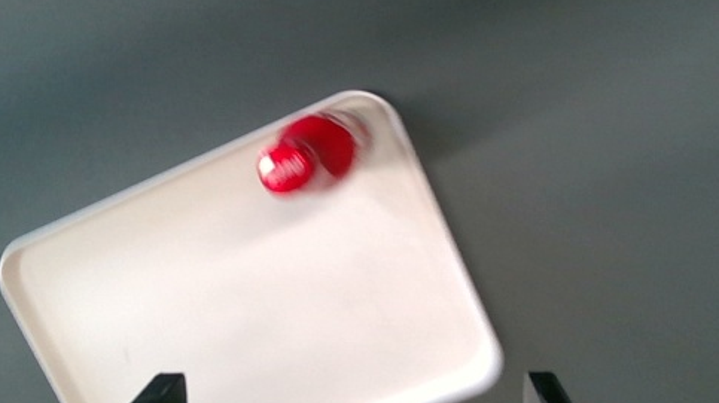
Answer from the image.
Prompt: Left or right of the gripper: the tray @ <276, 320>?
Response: Pretty sure it's left.

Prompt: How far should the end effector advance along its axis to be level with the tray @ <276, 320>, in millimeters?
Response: Around 328mm forward.

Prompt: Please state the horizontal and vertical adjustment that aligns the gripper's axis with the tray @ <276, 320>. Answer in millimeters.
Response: Go 87mm left and 105mm down.

